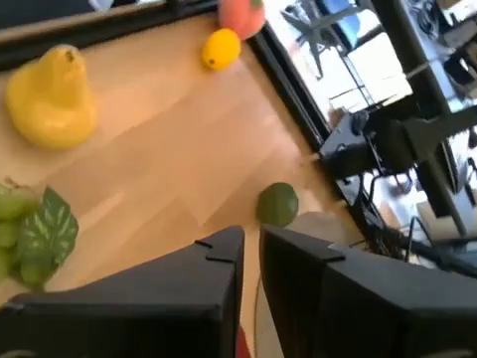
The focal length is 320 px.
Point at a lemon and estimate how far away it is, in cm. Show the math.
Pixel: (221, 49)
Opposite edges: (204, 64), (236, 35)
Size in the image = sqrt((236 - 204)**2 + (64 - 35)**2) = 43 px
Real size ~ 6.2 cm
Distance from the camera = focal length * real size / size in the image = 320 * 6.2 / 43 = 46.1 cm
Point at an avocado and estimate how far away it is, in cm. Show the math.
Pixel: (276, 203)
Opposite edges: (256, 204), (298, 204)
Size in the image = 298 - 256 = 42 px
Real size ~ 6.0 cm
Distance from the camera = focal length * real size / size in the image = 320 * 6.0 / 42 = 45.7 cm
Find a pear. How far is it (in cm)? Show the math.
Pixel: (50, 94)
Opposite edges: (39, 58), (61, 148)
Size in the image = sqrt((61 - 39)**2 + (148 - 58)**2) = 93 px
Real size ~ 7.3 cm
Distance from the camera = focal length * real size / size in the image = 320 * 7.3 / 93 = 25.1 cm
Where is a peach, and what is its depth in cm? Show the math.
Pixel: (241, 15)
Opposite edges: (219, 20), (265, 20)
Size in the image = 265 - 219 = 46 px
Real size ~ 7.1 cm
Distance from the camera = focal length * real size / size in the image = 320 * 7.1 / 46 = 49.4 cm
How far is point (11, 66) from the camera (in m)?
0.291
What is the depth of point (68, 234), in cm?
25.4
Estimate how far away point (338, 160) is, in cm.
60.2
